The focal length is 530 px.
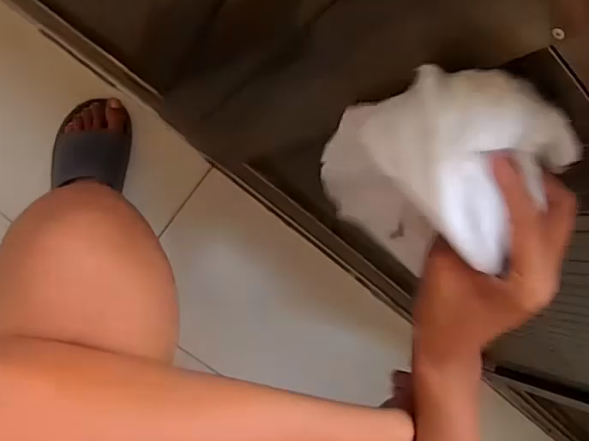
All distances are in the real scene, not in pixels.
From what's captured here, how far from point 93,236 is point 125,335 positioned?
0.054 m

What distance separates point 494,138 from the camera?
0.832 ft

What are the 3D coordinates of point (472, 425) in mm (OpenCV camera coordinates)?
(124, 139, 327)

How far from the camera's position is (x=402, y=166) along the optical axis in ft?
0.872

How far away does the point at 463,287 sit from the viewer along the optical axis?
30.4 centimetres

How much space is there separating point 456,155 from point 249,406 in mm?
160

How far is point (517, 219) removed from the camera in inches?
10.86

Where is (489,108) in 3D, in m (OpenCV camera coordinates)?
(0.101, -0.055, 0.254)

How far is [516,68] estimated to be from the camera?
260 mm

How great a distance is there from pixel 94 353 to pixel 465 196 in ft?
0.642

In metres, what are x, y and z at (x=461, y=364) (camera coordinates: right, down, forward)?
(0.110, 0.093, 0.324)

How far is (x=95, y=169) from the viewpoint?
2.314 ft

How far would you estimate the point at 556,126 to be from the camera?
0.878 feet

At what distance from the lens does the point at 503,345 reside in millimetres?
860

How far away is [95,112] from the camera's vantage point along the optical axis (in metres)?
0.707
